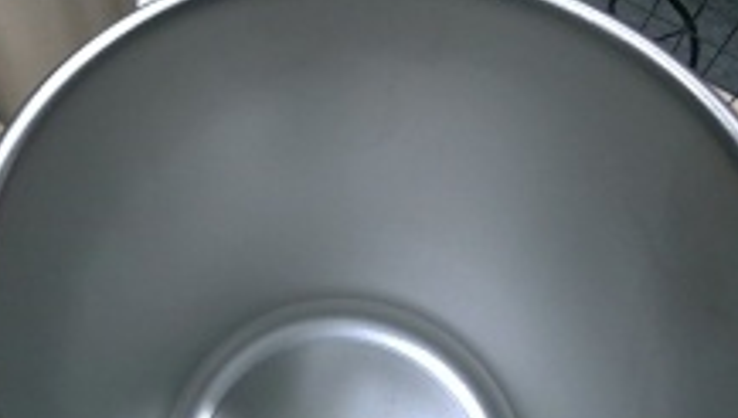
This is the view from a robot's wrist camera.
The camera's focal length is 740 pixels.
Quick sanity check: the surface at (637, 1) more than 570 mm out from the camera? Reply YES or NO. YES
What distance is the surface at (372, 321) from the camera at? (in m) The surface at (372, 321) sits about 0.107 m away.
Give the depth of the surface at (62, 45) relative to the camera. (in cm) It's about 19.0 cm away.
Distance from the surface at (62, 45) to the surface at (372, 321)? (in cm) ~13.2 cm
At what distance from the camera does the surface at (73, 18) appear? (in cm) Its depth is about 18.2 cm.
